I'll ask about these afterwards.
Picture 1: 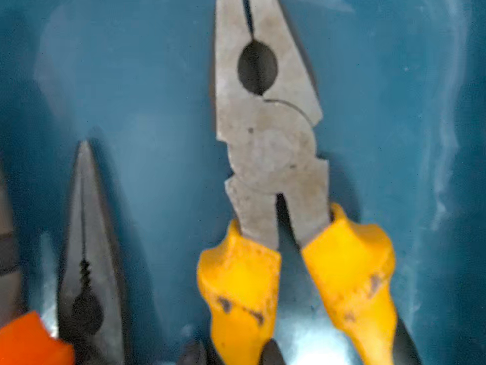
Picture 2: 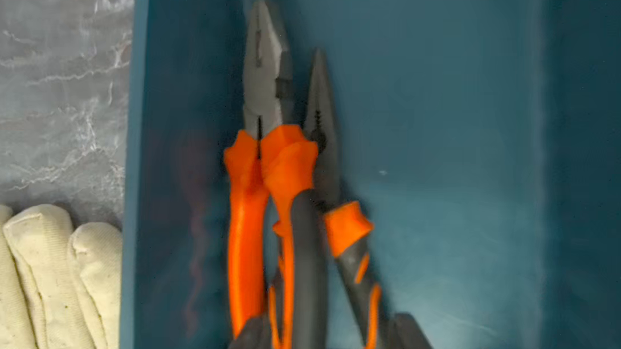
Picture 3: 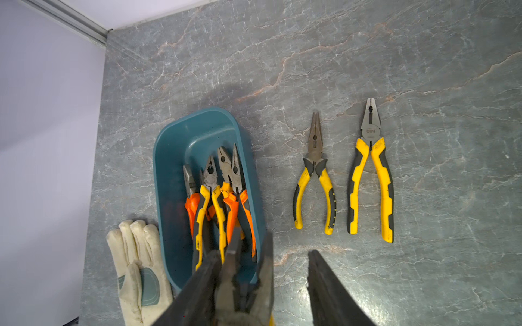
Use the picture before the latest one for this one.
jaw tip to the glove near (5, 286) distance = 19.1 centimetres
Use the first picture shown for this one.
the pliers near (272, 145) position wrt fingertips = right: 1.2 centimetres; up: 5.8 centimetres; forward: 1.0 centimetres
